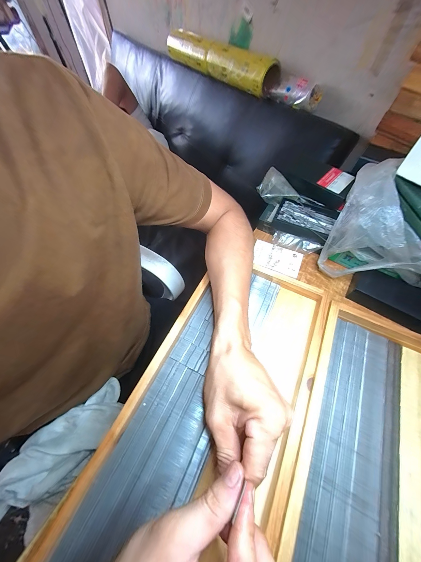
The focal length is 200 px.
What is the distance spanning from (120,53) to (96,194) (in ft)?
6.473

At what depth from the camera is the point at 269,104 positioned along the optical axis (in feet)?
2.346

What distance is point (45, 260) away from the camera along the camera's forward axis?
0.169 metres

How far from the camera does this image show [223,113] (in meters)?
0.849

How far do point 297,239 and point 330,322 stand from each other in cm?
16.5

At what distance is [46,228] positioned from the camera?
0.551ft

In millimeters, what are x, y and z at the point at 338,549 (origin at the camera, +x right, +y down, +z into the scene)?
(125, 262, 193)

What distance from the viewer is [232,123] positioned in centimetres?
82.2

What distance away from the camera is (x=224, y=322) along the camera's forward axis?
0.233 meters

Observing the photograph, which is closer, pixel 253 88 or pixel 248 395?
pixel 248 395

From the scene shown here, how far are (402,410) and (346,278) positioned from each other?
7.89 inches

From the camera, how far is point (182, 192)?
254mm

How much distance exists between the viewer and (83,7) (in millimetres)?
1631

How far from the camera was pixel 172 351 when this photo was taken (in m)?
0.286

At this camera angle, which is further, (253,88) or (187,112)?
(187,112)

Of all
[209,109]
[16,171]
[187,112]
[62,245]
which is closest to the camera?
[16,171]

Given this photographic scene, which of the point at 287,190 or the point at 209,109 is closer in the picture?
the point at 287,190

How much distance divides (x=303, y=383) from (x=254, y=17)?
1228mm

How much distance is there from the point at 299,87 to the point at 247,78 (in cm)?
21.5

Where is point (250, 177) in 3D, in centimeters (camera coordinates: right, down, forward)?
(15.9, -40.7, 77.7)

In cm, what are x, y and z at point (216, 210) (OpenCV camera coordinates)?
(0.9, -10.9, 30.7)

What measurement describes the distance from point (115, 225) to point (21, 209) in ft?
0.260

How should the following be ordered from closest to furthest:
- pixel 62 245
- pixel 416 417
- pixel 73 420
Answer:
pixel 62 245 < pixel 416 417 < pixel 73 420
